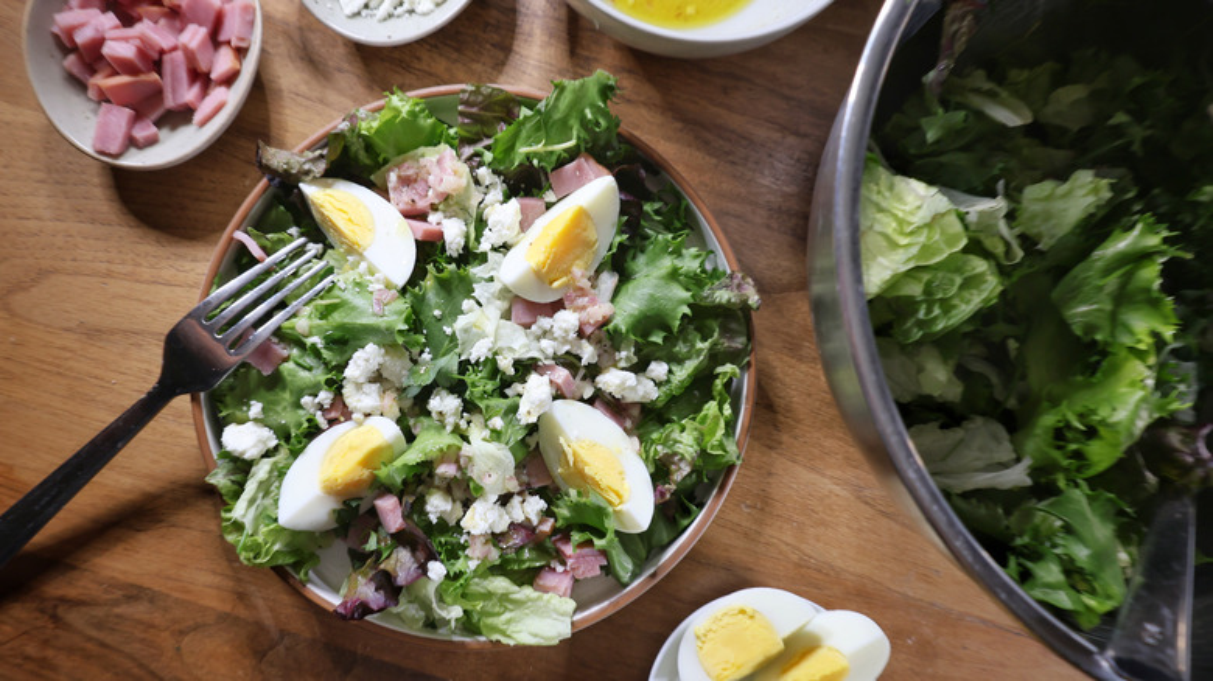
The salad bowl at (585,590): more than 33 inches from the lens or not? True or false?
False.
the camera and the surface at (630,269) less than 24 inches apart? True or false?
True.
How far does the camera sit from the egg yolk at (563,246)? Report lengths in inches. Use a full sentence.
The egg yolk at (563,246) appears at a camera distance of 12.8 inches.
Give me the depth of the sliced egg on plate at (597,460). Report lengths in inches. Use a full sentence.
In camera coordinates, the sliced egg on plate at (597,460) has a depth of 12.8 inches.
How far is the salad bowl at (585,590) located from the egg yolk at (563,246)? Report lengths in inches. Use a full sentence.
distance from the salad bowl at (585,590) to the egg yolk at (563,246) is roughly 5.0 inches
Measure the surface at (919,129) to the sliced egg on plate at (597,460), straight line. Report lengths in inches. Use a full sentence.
In the real scene, the surface at (919,129) and the sliced egg on plate at (597,460) are separated by 6.0 inches, point to point.
